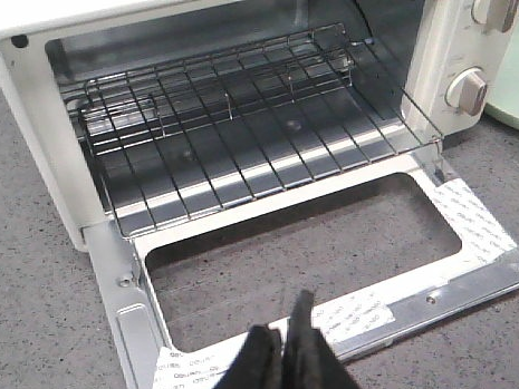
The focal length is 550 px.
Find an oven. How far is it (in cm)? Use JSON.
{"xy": [212, 138], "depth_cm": 47.4}
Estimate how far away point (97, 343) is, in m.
0.384
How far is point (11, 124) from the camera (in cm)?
52.6
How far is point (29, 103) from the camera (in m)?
0.302
